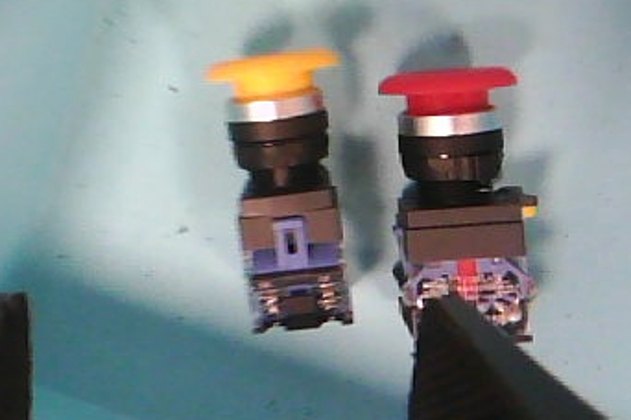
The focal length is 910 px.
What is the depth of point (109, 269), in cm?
29.3
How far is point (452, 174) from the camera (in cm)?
25.4
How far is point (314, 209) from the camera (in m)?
0.253
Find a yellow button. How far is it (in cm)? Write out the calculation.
Pixel: (272, 76)
Edge pixels: (270, 53), (276, 99)
Size in pixels = √((276 - 270)² + (99 - 53)²) = 46 px
True size ≈ 1.3 cm
Distance = focal length × true size / size in pixels = 910 × 1.3 / 46 = 25.7 cm
